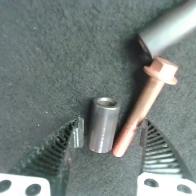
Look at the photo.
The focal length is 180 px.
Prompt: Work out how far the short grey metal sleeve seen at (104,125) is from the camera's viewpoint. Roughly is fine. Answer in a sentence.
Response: The image puts the short grey metal sleeve seen at (104,125) at a depth of 0.13 m.

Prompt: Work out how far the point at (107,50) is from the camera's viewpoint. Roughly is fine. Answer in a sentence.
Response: The image puts the point at (107,50) at a depth of 0.13 m.

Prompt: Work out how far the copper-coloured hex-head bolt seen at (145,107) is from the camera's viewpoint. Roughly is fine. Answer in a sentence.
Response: The image puts the copper-coloured hex-head bolt seen at (145,107) at a depth of 0.13 m.

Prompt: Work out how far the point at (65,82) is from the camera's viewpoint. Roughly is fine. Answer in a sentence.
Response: The image puts the point at (65,82) at a depth of 0.13 m.

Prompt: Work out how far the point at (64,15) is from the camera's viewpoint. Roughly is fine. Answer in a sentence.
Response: The image puts the point at (64,15) at a depth of 0.12 m.

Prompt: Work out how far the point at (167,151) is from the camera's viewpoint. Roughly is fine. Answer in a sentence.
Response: The image puts the point at (167,151) at a depth of 0.10 m.

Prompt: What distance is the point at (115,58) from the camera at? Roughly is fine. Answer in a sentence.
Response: Along the camera's viewing axis, the point at (115,58) is 0.13 m out.

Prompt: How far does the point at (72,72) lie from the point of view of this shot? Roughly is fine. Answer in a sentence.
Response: From the lens, the point at (72,72) is about 0.13 m away.

